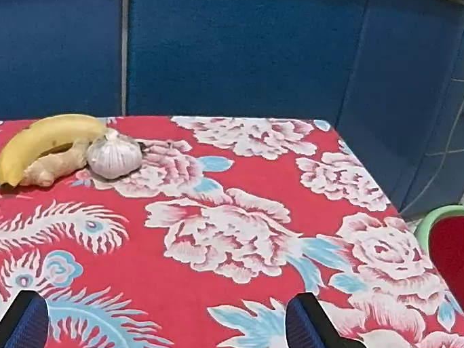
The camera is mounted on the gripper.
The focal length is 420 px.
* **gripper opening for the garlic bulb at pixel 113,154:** 50 mm.
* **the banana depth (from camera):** 437 mm.
